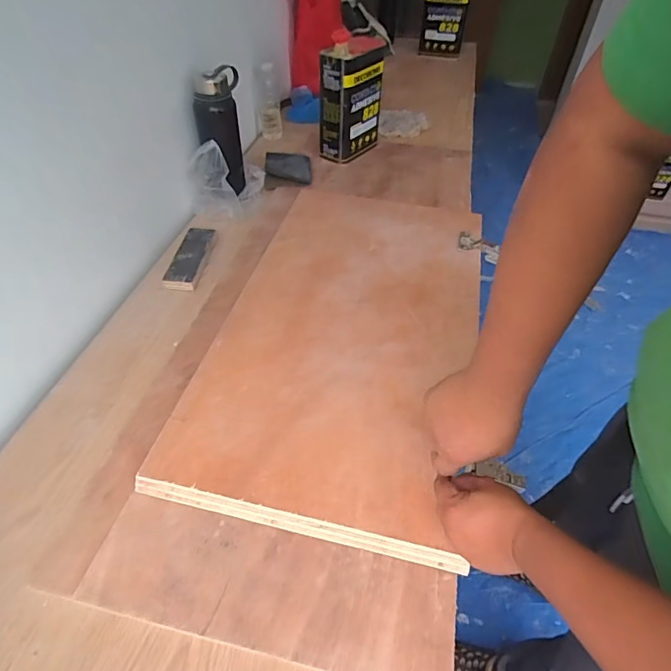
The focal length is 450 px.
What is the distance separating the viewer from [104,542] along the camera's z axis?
51.2 centimetres

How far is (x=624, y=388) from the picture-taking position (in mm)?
1438

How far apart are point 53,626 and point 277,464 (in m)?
0.277

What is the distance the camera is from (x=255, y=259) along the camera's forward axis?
88.8 centimetres

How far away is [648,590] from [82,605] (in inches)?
20.72

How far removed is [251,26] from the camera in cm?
115.4

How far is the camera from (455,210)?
39.00 inches

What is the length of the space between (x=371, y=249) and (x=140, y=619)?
26.60 inches

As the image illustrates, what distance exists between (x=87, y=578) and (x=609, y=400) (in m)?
1.436

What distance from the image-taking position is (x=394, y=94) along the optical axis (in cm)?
151.2

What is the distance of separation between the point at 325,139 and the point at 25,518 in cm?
98.8

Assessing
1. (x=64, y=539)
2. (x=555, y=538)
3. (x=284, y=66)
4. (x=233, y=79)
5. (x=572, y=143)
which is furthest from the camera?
(x=284, y=66)

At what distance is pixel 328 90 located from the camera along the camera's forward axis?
1.062 metres

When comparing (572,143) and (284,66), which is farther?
(284,66)

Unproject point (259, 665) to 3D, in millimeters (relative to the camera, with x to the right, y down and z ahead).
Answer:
(-75, 326, 448)

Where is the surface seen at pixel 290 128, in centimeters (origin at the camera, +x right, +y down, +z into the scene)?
(-13.2, -60.8, 133.2)

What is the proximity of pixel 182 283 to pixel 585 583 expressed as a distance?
732 mm

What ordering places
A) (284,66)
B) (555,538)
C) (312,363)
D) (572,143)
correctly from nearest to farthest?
(572,143) → (555,538) → (312,363) → (284,66)

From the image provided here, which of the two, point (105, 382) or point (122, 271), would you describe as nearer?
point (105, 382)

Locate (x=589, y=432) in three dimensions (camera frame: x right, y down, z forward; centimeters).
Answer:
(74.2, 28.4, 132.5)

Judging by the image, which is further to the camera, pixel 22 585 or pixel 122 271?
pixel 122 271

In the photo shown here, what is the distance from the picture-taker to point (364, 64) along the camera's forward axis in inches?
40.74

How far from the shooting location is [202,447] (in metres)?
0.582
